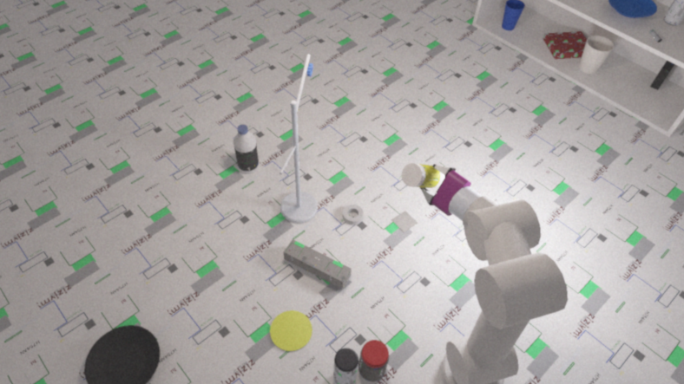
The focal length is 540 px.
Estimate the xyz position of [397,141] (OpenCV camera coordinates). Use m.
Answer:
(0.181, -0.163, 1.736)

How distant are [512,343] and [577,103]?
3.691ft

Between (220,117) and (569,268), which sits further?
(220,117)

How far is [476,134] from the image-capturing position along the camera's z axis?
69.51 inches

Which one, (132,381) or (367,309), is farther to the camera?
(367,309)

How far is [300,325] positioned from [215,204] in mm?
458

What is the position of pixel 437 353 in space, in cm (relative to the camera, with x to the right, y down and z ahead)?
(23.0, 39.1, 131.4)

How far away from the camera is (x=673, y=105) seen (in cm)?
186.0

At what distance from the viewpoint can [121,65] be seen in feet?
6.318

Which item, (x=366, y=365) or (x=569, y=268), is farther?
(x=569, y=268)

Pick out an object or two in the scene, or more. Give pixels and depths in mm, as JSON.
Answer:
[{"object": "tile", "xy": [404, 221], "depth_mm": 1544}, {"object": "coaster", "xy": [291, 330], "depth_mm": 1330}, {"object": "bottle", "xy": [246, 151], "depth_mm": 1550}, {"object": "box", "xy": [317, 263], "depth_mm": 1408}]

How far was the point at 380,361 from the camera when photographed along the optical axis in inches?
46.93

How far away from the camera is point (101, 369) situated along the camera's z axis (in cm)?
125.1

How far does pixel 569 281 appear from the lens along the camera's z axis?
144.7cm

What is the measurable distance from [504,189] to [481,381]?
0.660 metres

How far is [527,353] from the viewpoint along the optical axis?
132.2 cm

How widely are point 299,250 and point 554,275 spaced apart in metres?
0.694

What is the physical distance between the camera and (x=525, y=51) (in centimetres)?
201.8
